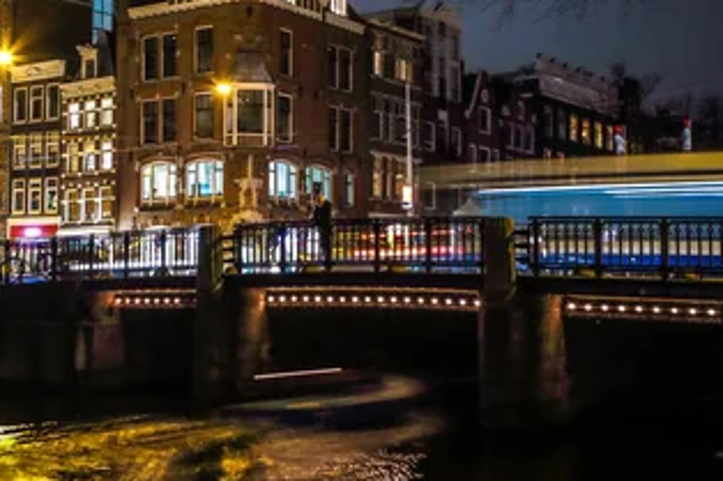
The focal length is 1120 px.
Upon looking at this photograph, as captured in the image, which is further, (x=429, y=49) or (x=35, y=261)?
(x=429, y=49)

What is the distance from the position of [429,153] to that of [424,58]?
19.9 feet

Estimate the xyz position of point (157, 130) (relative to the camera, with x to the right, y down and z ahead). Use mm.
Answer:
(-10616, -5755, 57709)

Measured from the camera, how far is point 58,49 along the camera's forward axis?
205 feet

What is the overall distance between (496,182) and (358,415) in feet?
72.1

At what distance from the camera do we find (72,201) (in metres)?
60.1

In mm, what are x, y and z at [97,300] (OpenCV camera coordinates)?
(-7487, 1717, 31545)

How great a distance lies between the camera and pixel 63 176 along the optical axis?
60.2 metres

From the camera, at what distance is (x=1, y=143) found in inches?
2405

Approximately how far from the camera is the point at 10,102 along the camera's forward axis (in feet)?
201

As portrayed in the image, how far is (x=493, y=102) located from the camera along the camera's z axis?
79697 millimetres

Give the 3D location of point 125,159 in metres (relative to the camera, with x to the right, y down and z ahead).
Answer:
(-12.41, -4.22, 58.17)

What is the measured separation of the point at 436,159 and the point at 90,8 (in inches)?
931

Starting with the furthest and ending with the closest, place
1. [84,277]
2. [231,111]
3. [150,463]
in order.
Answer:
[231,111], [84,277], [150,463]

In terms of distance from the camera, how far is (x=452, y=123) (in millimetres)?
74897

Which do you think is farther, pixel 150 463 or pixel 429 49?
pixel 429 49

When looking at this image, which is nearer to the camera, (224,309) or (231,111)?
(224,309)

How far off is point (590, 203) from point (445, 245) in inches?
484

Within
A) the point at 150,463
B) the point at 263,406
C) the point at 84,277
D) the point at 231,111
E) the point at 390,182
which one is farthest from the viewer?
the point at 390,182

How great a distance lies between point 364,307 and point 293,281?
84.0 inches

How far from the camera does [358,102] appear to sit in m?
63.4

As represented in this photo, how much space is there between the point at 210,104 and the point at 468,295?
34773 millimetres

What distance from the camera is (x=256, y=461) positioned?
20389 millimetres
